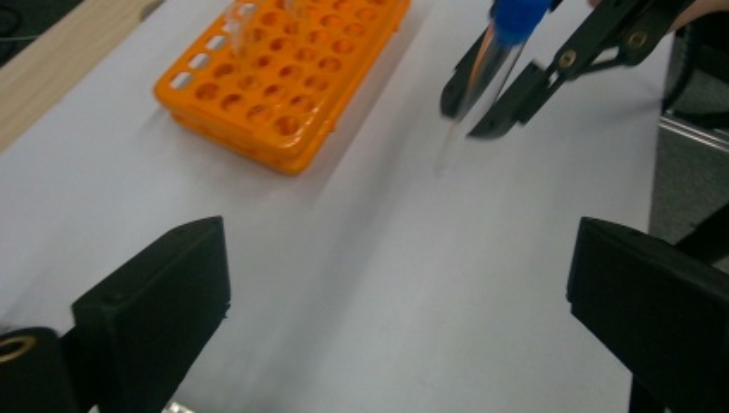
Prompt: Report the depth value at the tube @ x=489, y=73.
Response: 14.3cm

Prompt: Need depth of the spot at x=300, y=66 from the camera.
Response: 29.0cm

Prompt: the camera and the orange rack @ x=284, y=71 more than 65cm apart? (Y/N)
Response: N

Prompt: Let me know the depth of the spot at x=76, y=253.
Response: 26.5cm

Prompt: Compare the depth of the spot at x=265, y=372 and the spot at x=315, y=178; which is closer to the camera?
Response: the spot at x=265, y=372

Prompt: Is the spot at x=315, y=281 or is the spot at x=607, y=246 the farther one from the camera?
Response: the spot at x=315, y=281

